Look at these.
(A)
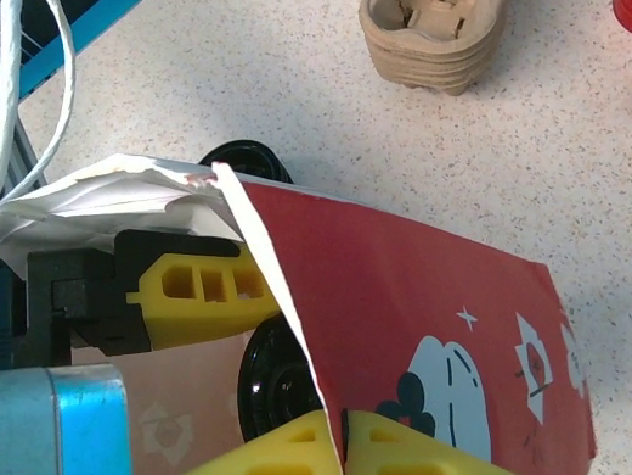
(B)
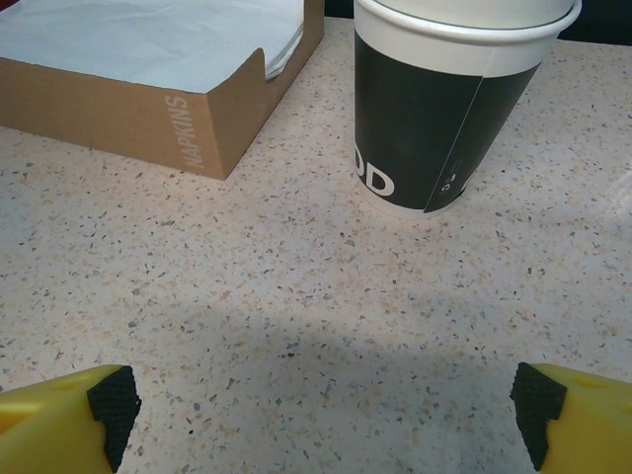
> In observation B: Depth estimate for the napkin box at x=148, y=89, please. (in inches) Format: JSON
{"estimate_in": 7.8}
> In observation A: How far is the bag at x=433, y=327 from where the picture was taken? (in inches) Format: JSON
{"estimate_in": 4.7}
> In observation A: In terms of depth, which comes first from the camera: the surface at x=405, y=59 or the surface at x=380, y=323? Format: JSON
{"estimate": "surface at x=380, y=323"}
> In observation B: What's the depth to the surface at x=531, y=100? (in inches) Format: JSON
{"estimate_in": 11.8}
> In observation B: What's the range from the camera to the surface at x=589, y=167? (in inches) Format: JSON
{"estimate_in": 9.9}
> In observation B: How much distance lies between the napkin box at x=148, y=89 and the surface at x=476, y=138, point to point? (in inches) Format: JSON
{"estimate_in": 6.4}
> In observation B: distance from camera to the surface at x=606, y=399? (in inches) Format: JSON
{"estimate_in": 2.8}
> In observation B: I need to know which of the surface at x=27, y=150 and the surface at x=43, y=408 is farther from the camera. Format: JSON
{"estimate": "surface at x=27, y=150"}
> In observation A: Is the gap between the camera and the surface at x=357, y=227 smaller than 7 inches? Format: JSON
{"estimate": true}
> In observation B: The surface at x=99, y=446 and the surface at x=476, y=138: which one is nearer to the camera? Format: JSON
{"estimate": "surface at x=99, y=446"}
